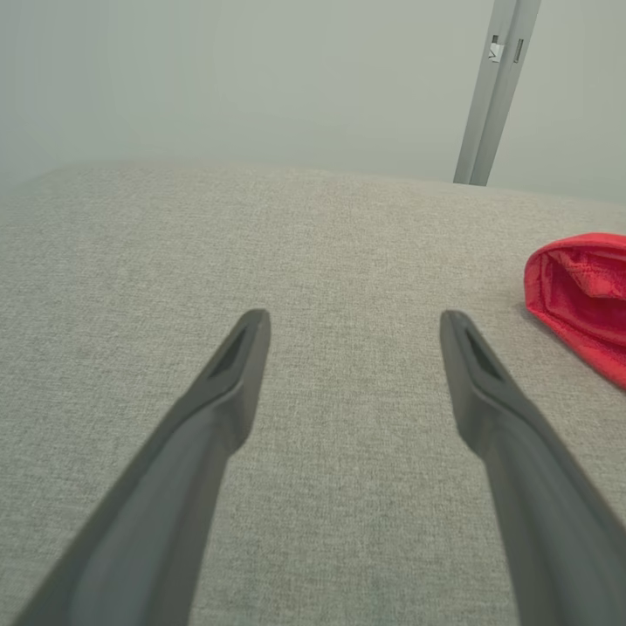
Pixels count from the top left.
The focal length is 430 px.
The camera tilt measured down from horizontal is 45°.
